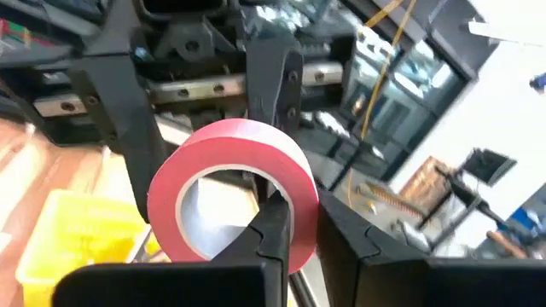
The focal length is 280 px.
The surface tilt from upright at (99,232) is 27 deg.
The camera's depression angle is 19 deg.
